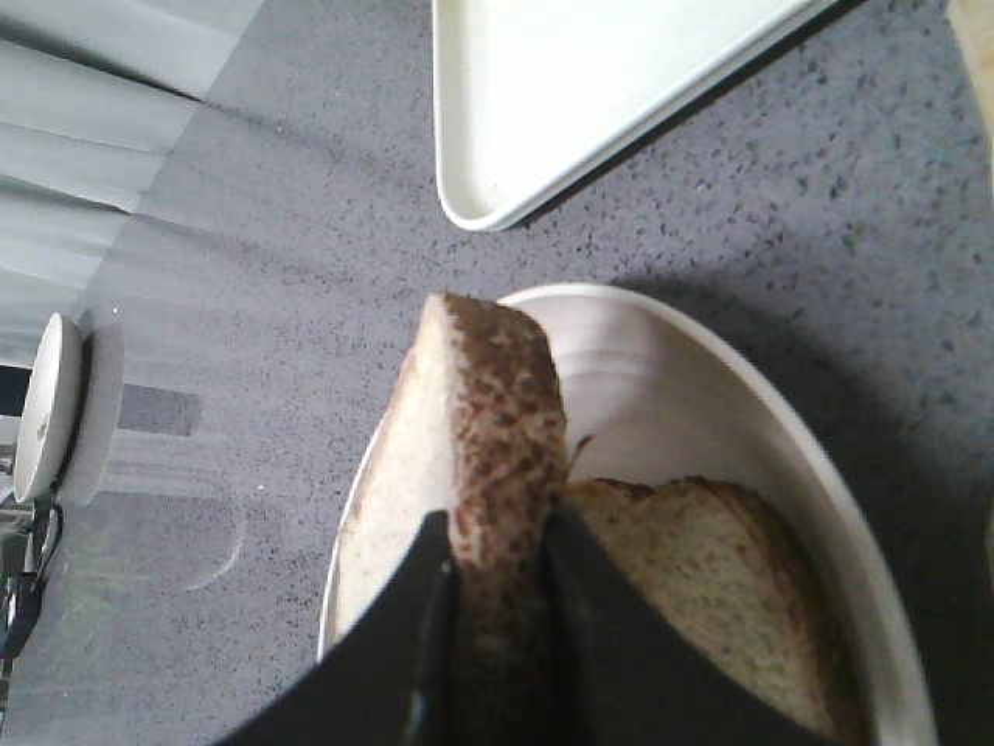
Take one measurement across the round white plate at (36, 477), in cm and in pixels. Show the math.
Real span ≈ 19.6 cm
Opposite edges: (29, 500), (69, 323)
Span in pixels = √((69 - 29)² + (500 - 323)²) = 181 px
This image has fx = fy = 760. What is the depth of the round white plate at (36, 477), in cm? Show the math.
Depth = focal length × real span / span in pixels = 760 × 19.6 / 181 = 82.3 cm
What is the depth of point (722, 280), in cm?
18.7
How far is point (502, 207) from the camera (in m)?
0.260
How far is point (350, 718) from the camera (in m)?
0.065
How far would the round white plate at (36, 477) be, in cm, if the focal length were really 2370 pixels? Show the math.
Depth = focal length × real span / span in pixels = 2370 × 19.6 / 181 = 256.6 cm
